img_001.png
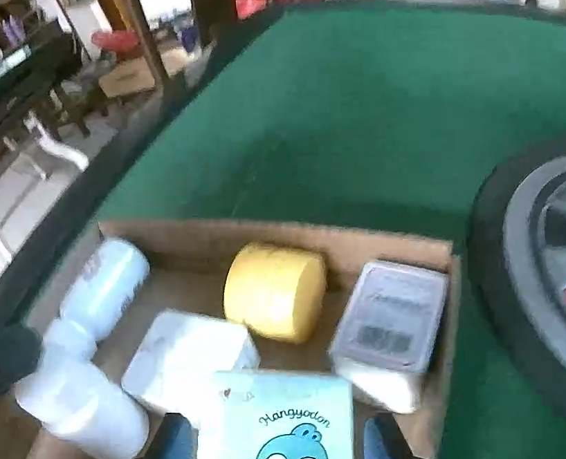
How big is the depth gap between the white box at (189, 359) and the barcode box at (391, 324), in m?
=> 0.025 m
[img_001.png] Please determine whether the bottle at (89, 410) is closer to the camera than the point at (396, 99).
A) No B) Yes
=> B
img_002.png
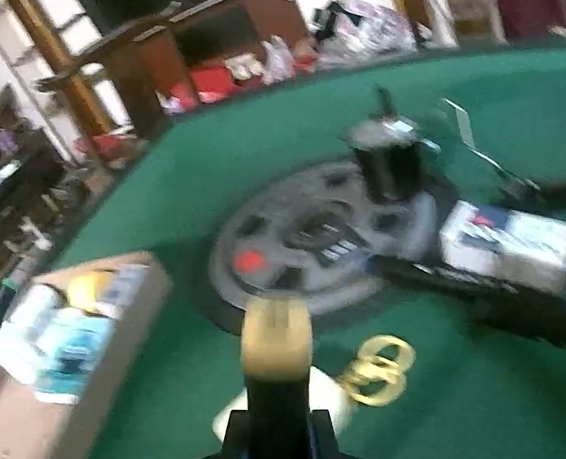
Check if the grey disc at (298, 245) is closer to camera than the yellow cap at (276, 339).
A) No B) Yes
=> A
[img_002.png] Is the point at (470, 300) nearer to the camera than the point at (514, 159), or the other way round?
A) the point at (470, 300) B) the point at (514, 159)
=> A
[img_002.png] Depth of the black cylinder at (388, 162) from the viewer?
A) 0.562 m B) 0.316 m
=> B
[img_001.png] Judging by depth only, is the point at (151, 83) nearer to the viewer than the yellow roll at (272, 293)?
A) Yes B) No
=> B
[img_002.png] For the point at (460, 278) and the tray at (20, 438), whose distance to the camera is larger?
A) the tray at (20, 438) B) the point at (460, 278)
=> A
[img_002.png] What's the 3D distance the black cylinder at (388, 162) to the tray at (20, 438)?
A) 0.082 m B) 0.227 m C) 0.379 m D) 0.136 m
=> C
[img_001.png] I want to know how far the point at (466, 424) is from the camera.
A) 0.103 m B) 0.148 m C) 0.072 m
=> B
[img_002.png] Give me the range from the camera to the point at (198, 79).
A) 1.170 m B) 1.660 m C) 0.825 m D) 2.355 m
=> D
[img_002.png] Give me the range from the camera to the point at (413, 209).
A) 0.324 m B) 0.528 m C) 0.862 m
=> A
